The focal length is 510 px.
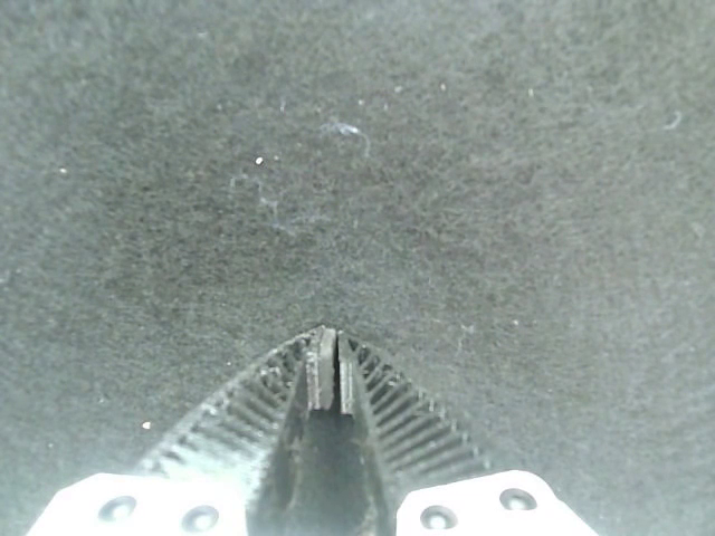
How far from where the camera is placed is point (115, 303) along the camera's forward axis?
13.7cm

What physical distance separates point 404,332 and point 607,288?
0.052m

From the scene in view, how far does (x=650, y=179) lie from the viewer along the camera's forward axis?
0.121 m

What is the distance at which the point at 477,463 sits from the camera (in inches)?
3.72

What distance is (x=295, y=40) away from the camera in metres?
0.123

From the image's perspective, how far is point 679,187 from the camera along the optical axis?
0.390 ft

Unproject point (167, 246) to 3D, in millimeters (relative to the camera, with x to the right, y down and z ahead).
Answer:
(-49, -4, 133)

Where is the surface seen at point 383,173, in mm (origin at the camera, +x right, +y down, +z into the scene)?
(8, -22, 127)

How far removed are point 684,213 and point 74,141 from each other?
0.492 ft

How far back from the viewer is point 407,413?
106mm

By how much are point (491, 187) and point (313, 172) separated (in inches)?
1.75

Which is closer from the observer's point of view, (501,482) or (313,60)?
(501,482)

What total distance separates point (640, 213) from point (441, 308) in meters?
0.053

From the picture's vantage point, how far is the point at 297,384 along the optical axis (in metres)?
0.115

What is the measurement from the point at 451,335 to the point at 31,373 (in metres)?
0.115

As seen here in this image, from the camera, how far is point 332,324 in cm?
13.4

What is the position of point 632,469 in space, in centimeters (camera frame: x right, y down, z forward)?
(7.4, 5.5, 13.4)

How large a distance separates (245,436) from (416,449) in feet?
0.109

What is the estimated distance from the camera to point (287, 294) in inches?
5.25

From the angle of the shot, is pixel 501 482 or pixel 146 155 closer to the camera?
pixel 501 482

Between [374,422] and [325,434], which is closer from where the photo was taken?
[374,422]
